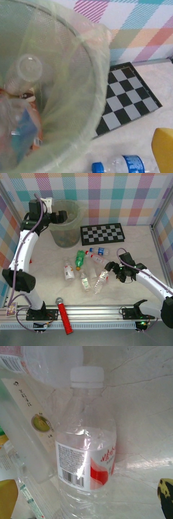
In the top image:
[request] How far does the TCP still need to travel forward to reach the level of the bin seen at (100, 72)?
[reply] around 147 mm
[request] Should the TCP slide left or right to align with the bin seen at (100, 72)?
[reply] right
